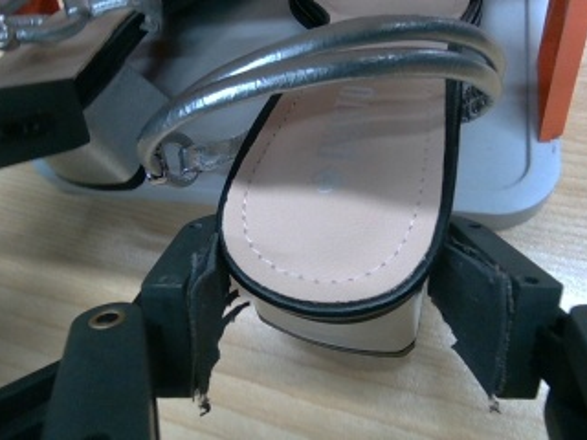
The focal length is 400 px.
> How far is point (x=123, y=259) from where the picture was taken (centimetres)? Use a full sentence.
Looking through the camera, point (x=123, y=259) is about 17.9 centimetres away.
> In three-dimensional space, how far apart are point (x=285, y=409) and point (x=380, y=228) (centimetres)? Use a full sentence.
Point (x=380, y=228) lies at a distance from point (x=285, y=409) of about 9.2 centimetres.
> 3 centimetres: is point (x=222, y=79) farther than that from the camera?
yep
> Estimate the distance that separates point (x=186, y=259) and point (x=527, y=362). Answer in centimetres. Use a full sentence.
Measured in 3D, the distance from point (x=186, y=259) to point (x=527, y=362) is 6.3 centimetres.
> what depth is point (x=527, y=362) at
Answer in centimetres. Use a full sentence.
The distance from the camera to point (x=527, y=362) is 6.8 centimetres.
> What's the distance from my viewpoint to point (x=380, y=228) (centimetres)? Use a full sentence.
From the viewpoint of this photo, point (x=380, y=228) is 7.0 centimetres away.
